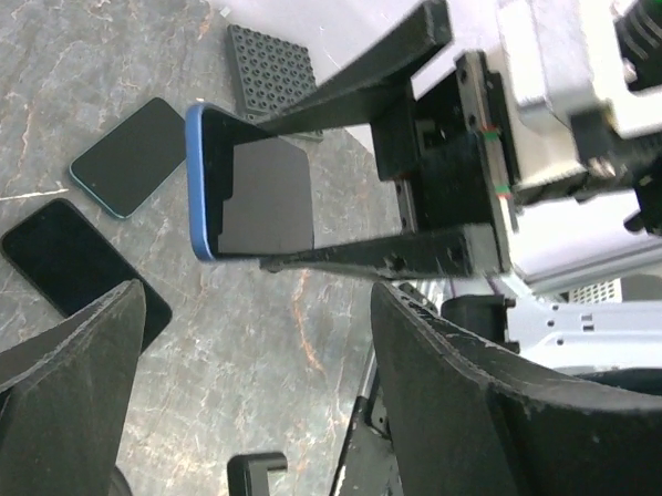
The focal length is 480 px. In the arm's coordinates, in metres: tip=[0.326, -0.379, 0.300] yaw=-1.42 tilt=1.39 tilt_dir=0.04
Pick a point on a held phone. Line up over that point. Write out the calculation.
Held phone: pixel (247, 197)
Where the gripper would land: (66, 402)
Error right in the picture: about 0.026 m
Error up in the picture: about 0.070 m
Picture right, in the arm's axes = (cos(yaw), sin(yaw)) = (cos(-1.42), sin(-1.42)) = (0.150, -0.989)
Picture up, in the arm's axes = (-sin(yaw), cos(yaw)) = (0.989, 0.150)
Move = error right * picture right + error up * picture up = 0.026 * (0.150, -0.989) + 0.070 * (0.989, 0.150) = (0.073, -0.015) m
Goal = tip + move = (0.326, -0.379) + (0.073, -0.015) = (0.399, -0.394) m
Distance to move = sqrt(0.073^2 + (-0.015)^2) = 0.075 m
Lined up before the move (within 0.02 m)? 0.075 >= 0.02, so no
